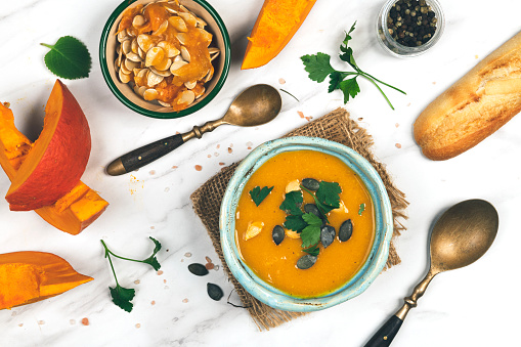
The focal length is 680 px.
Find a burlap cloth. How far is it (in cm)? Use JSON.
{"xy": [311, 129], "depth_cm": 64.2}
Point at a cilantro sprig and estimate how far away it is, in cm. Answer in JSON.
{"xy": [340, 77], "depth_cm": 63.6}
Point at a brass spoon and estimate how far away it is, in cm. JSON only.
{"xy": [235, 115], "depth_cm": 64.5}
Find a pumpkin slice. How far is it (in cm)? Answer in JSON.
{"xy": [53, 155], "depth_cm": 58.1}
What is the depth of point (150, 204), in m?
0.66
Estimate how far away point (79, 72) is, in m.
0.65
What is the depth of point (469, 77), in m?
0.64
